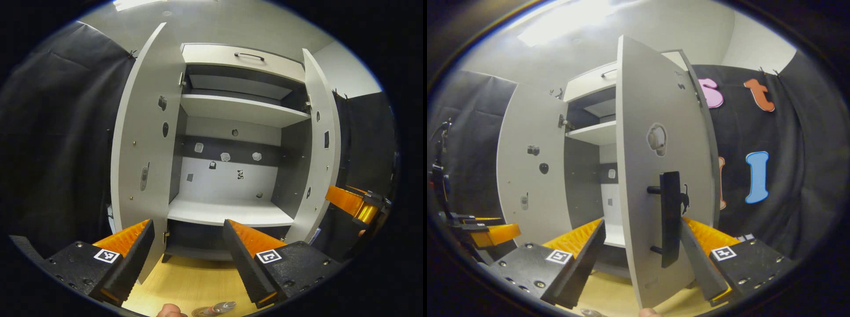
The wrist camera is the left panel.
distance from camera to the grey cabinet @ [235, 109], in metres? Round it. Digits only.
0.52

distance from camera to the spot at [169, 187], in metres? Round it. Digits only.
0.39

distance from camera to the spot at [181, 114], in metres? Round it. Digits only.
0.52

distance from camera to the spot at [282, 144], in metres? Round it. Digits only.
0.64

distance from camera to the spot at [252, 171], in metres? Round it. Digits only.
0.67

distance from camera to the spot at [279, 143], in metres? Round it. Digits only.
0.67

